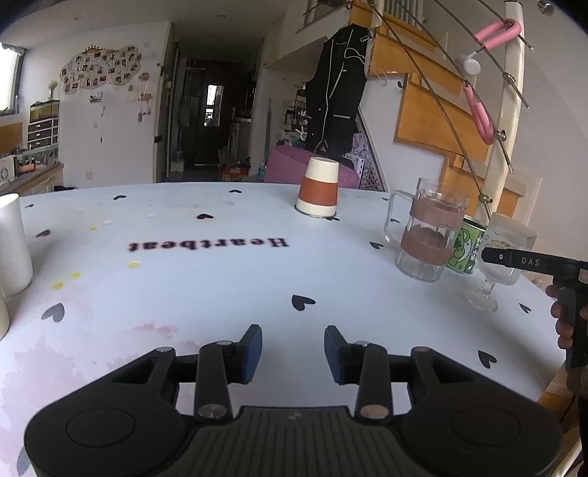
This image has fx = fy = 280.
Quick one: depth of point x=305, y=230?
I'd estimate 43.2 centimetres.

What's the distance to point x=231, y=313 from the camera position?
It's about 24.0 centimetres away.

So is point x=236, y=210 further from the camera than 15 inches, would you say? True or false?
true

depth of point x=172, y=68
About 247.3 centimetres.

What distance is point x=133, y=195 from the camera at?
I'd say 48.6 centimetres.

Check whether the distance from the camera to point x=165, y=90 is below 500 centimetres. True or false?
true

